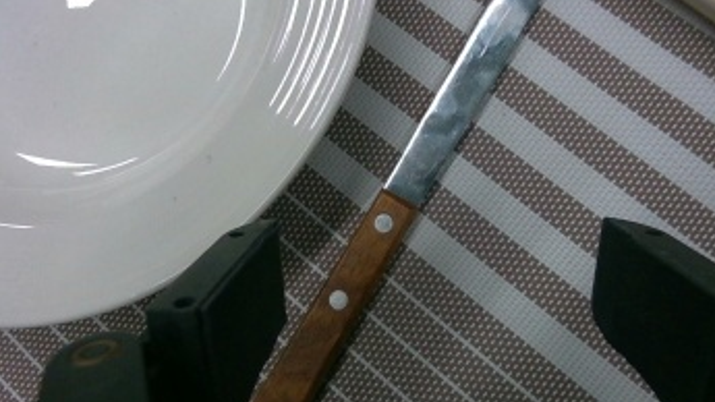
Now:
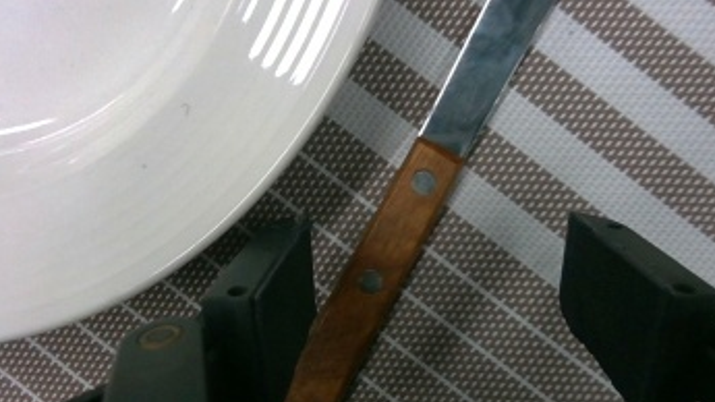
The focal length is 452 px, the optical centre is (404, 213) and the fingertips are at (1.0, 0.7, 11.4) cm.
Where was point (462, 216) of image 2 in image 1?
[417, 253]
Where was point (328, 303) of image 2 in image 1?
[304, 318]
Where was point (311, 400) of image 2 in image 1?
[284, 399]
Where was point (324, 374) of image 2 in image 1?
[296, 375]
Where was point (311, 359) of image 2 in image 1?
[288, 363]
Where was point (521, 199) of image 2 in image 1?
[465, 241]
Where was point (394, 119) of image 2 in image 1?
[367, 175]
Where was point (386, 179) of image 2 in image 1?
[358, 221]
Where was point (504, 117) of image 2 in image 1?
[452, 176]
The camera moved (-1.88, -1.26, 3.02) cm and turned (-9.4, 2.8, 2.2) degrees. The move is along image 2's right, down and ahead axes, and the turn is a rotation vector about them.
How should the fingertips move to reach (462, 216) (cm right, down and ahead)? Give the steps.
Same point in image 1: (417, 253)
Lens distortion: small
Without the rotation = (417, 253) rotated by (9.4, -2.8, -2.2) degrees = (395, 179)
Shift in x = 395 − 462 = -67 px
Pixels from centre = 395 − 404 = -9 px
Depth = (focal length × move right − pixels from centre × move ahead) ÷ shift = (452 × (-1.88) − (-9) × 3.02) ÷ (-67) = (-849.76 − (-27.18)) ÷ (-67) = -822.58 ÷ (-67) = 12.3 cm
Right of the camera = (x − centre x) × depth ÷ focal length = (462 − 404) × 12.3 ÷ 452 = 1.6 cm
Down from the camera = (y − centre y) × depth ÷ focal length = (216 − 213) × 12.3 ÷ 452 = 0.1 cm
From the fingertips = (right, down, depth) − fingertips = (1.6, 0.1, 12.3) − (1.0, 0.7, 11.4) = (0.6, -0.6, 0.9) cm
Would closing now pinch that exact spot? maybe
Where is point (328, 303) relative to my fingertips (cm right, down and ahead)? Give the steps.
Same point in image 1: (304, 318)
Lens distortion: small
Without the rotation = (304, 318) rotated by (9.4, -2.8, -2.2) degrees = (286, 247)
Shift in y = 247 − 303 = -56 px
Pixels from centre = 247 − 213 = 34 px
Depth = (focal length × move down − pixels from centre × move ahead) ÷ shift = (452 × (-1.26) − 34 × 3.02) ÷ (-56) = (-569.52 − 102.68) ÷ (-56) = -672.2 ÷ (-56) = 12.0 cm
Right of the camera = (x − centre x) × depth ÷ focal length = (328 − 404) × 12.0 ÷ 452 = -2.0 cm
Down from the camera = (y − centre y) × depth ÷ focal length = (303 − 213) × 12.0 ÷ 452 = 2.4 cm
From the fingertips = (right, down, depth) − fingertips = (-2.0, 2.4, 12.0) − (1.0, 0.7, 11.4) = (-3.0, 1.7, 0.6) cm
Would closing now pinch that exact spot? maybe
